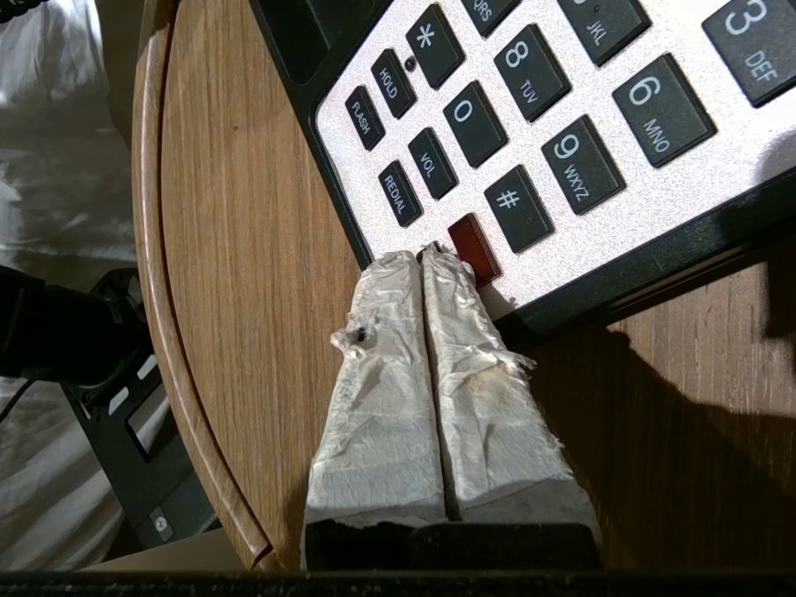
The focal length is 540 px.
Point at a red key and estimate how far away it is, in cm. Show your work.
Pixel: (474, 249)
Opposite edges: (459, 220), (489, 283)
Span in pixels = sqrt((489 - 459)^2 + (283 - 220)^2) = 70 px
Physical span ≈ 1.5 cm
Depth = focal length * physical span / span in pixels = 540 * 1.5 / 70 = 11.6 cm
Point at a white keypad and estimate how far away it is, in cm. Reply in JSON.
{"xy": [569, 99], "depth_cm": 9.4}
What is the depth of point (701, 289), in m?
0.118
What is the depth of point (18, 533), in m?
0.791
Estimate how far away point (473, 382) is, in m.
0.087
